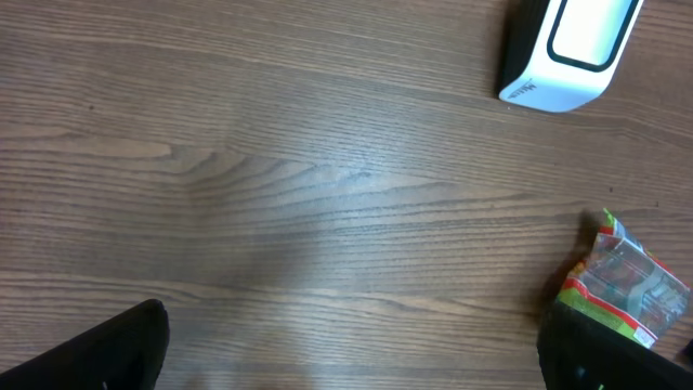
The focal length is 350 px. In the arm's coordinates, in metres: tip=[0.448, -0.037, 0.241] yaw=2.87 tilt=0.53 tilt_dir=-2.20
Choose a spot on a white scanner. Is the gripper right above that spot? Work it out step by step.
White scanner: pixel (571, 33)
Spot straight below the gripper: (295, 239)
Error right in the picture ≈ 0.240 m
Error up in the picture ≈ 0.192 m
Picture right, in the arm's axes = (cos(yaw), sin(yaw)) = (cos(2.87), sin(2.87)) = (-0.963, 0.268)
Picture up, in the arm's axes = (-sin(yaw), cos(yaw)) = (-0.268, -0.963)
Move = error right × picture right + error up × picture up = 0.240 × (-0.963, 0.268) + 0.192 × (-0.268, -0.963) = (-0.283, -0.121) m
New position = tip + move = (0.448, -0.037) + (-0.283, -0.121) = (0.165, -0.158) m
Length of the move = √((-0.283)² + (-0.121)²) = 0.308 m
Lined up (within 0.02 m)? 0.308 ≥ 0.02, so no
